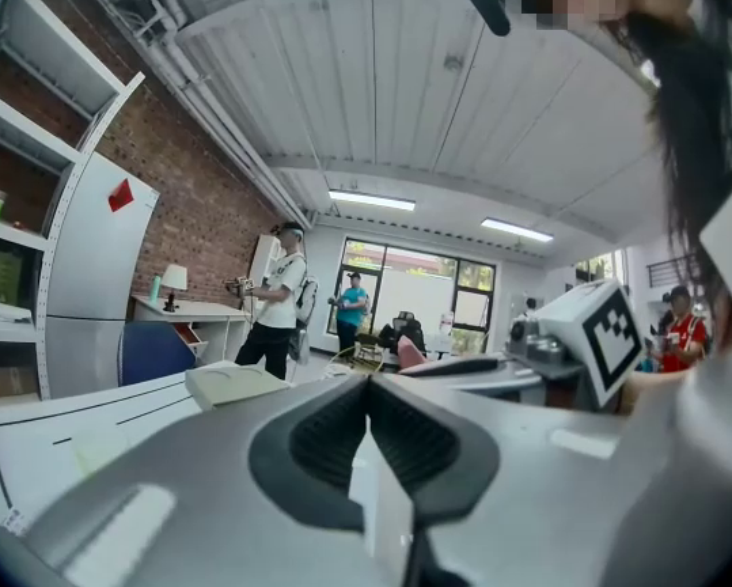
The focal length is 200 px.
The image puts the point at (x=314, y=143) at a depth of seven feet.
The scene depth at the point at (x=262, y=110) is five feet.
Checking the point at (x=299, y=109) against the point at (x=456, y=250), the one with less depth is the point at (x=299, y=109).
The point at (x=337, y=196) has a depth from the camera of nine feet.
The camera sees the point at (x=402, y=139) at a depth of six feet.
Looking through the camera, the point at (x=448, y=343) is about thirteen feet away.
